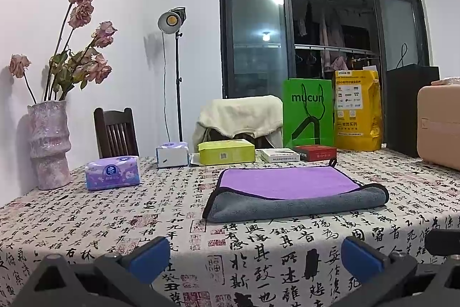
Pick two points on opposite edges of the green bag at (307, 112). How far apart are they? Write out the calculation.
Actual size ≈ 18.8 cm
Opposite edges: (283, 113), (333, 112)
Apparent size = √((333 - 283)² + (113 - 112)²) = 50 px
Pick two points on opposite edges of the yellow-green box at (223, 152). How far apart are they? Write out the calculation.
Actual size ≈ 16.8 cm
Opposite edges: (199, 154), (255, 150)
Apparent size = √((255 - 199)² + (154 - 150)²) = 56 px
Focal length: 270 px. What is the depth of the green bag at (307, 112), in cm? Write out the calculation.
Distance = focal length · actual size / apparent size = 270 · 18.8 / 50 = 101.5 cm
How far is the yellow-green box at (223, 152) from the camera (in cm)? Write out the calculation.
Distance = focal length · actual size / apparent size = 270 · 16.8 / 56 = 81.0 cm
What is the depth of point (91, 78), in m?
0.59
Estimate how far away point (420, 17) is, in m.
2.36
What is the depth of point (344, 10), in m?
3.06
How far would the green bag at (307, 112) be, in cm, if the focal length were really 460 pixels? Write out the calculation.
Distance = focal length · actual size / apparent size = 460 · 18.8 / 50 = 173.0 cm
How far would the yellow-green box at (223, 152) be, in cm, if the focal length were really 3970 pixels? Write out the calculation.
Distance = focal length · actual size / apparent size = 3970 · 16.8 / 56 = 1191.0 cm
